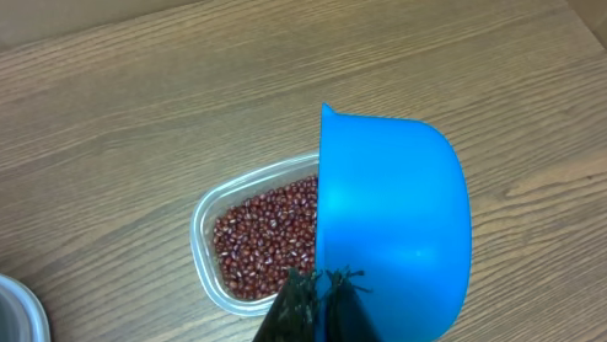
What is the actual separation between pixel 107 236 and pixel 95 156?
9.1 cm

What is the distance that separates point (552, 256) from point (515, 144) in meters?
0.13

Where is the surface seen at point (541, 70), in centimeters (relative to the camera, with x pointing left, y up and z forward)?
(-31.4, 13.2, 49.8)

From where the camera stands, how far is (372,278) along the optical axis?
0.279 ft

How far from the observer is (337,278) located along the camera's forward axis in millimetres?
88

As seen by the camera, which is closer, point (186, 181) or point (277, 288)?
point (277, 288)

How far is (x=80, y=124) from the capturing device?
0.46 meters

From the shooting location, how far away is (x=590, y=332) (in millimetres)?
389

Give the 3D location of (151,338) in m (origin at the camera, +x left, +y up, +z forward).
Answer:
(0.139, -0.154, 0.383)

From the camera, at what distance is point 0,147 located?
1.459ft

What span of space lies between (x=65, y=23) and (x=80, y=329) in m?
0.35

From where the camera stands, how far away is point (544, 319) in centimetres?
39.3

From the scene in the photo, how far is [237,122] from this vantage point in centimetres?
46.1

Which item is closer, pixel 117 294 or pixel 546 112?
pixel 117 294

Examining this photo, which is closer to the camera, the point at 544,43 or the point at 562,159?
the point at 562,159

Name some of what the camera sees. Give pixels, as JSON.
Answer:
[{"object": "clear tub", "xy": [203, 254]}, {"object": "small blue scoop", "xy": [393, 220]}]

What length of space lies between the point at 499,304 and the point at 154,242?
353 millimetres

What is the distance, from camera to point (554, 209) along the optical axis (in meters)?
0.43
